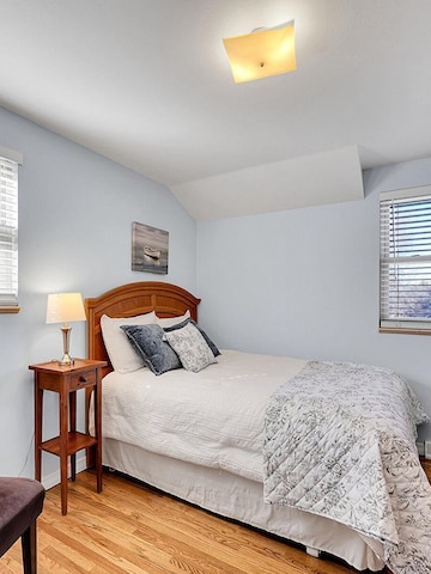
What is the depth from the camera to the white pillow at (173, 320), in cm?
348.8
